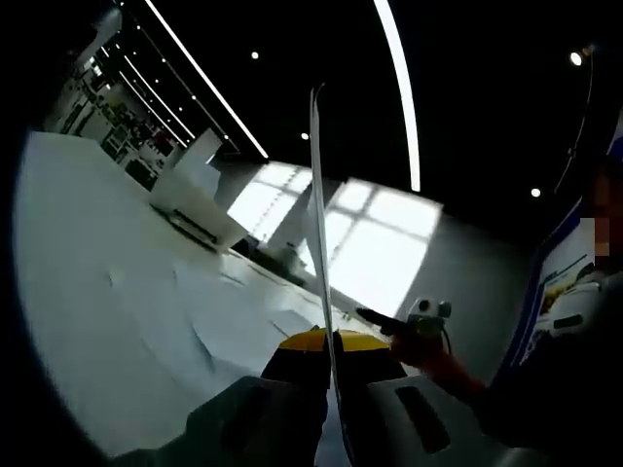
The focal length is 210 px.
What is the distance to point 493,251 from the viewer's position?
6.866 feet

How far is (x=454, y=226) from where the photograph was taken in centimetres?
249.1

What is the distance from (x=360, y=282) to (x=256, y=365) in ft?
8.077

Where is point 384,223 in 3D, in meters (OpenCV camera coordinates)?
(0.820, -0.159, 2.879)

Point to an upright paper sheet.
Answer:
(316, 224)

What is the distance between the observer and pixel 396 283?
94.28 inches

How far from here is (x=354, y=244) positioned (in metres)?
2.873

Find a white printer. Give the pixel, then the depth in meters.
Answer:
[195,199], 0.611 meters

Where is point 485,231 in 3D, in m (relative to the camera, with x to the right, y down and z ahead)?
(2.207, -0.046, 2.270)

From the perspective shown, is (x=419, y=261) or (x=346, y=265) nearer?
(x=419, y=261)

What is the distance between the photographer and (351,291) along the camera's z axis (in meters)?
2.533

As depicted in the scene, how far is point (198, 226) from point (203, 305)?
58.3cm

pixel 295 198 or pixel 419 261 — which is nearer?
pixel 419 261

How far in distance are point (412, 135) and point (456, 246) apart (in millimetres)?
1527

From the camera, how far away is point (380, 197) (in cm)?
316.5

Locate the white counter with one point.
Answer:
[78, 253]

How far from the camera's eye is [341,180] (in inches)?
142.83

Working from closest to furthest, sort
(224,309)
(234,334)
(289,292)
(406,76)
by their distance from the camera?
1. (234,334)
2. (224,309)
3. (289,292)
4. (406,76)

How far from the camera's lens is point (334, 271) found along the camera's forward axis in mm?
2754

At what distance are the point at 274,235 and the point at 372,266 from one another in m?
1.757
